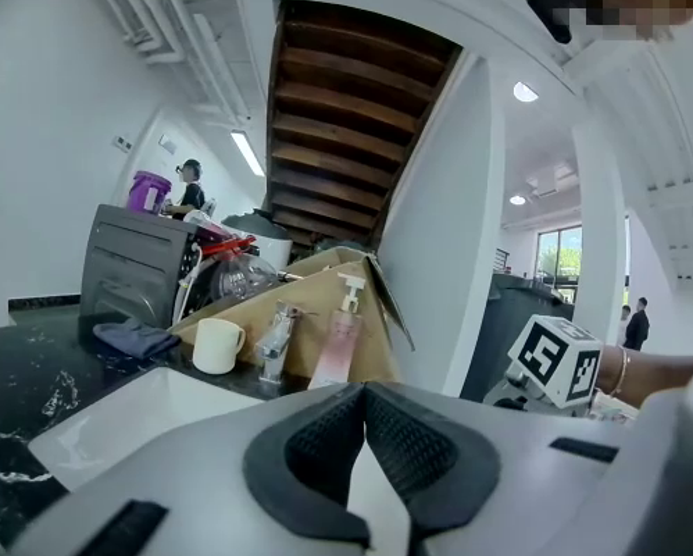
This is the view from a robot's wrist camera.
What depth would a depth sensor at the camera report for pixel (418, 305) (centimeters)? Just the number.

115.5

What's the depth of pixel (243, 262) in this frame (centimeters)? Just the number.

69.2

From where this photo was taken, how far away is pixel (436, 163) (centimeters)? Just the number.

134.5

distance camera pixel (343, 395)
[centimeters] Just the number.

9.3

Say the depth of pixel (286, 384). [centimeters] Just the number.

41.2

